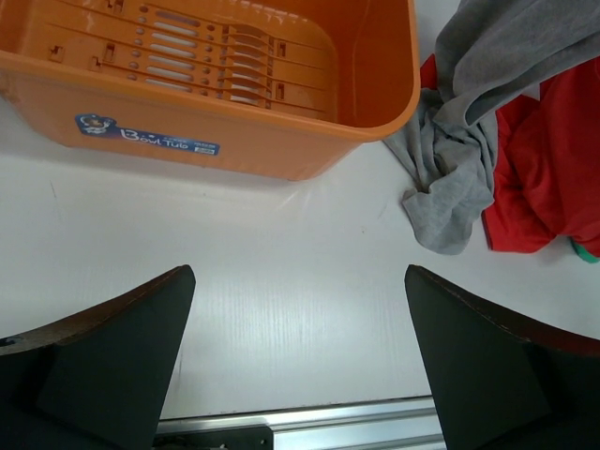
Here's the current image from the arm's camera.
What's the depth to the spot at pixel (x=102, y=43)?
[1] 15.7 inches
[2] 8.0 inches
[1]
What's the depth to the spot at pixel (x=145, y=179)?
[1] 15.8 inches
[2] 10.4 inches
[1]
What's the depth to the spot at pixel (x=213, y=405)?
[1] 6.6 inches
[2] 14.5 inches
[2]
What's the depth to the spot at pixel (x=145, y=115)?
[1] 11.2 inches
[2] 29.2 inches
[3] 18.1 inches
[1]
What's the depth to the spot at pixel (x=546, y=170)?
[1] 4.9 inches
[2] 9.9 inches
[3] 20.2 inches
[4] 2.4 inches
[3]
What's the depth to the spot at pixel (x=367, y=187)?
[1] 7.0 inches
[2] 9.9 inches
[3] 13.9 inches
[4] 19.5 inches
[4]
